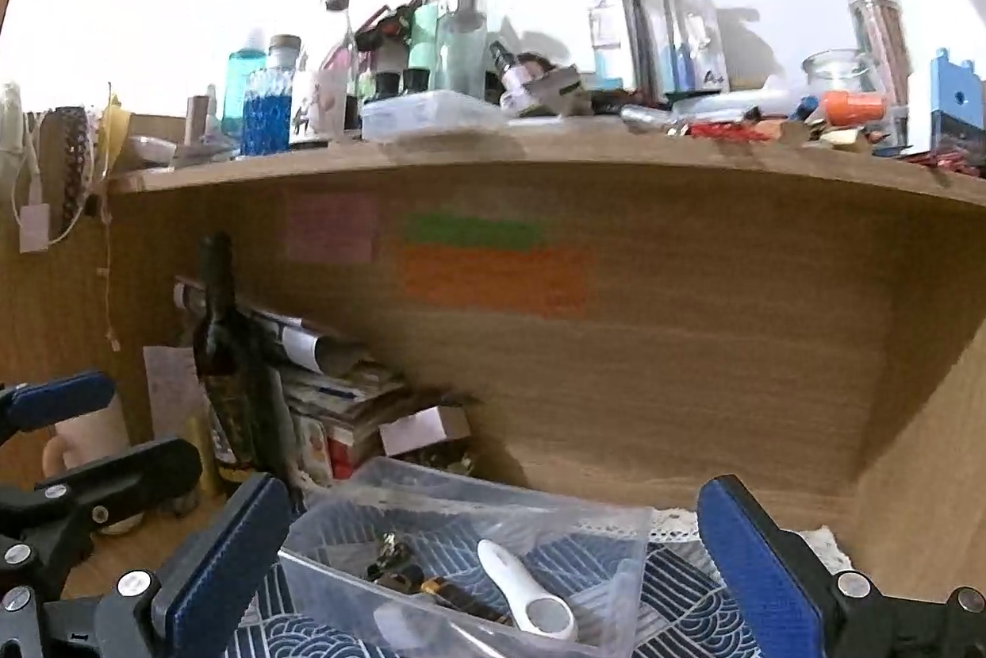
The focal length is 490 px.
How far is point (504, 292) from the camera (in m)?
0.49
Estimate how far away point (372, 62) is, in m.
0.42
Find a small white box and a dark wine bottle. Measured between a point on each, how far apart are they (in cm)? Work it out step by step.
Small white box: pixel (435, 425), depth ≈ 47.8 cm
Dark wine bottle: pixel (228, 367), depth ≈ 41.4 cm
Offset in the image plane ≈ 19.9 cm
Depth offset = 47.8 - 41.4 = 6.4 cm
Total distance = √(offset in the image plane² + depth offset²) = √(19.9² + 6.4²) = 20.9 cm
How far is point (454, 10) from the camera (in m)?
0.33
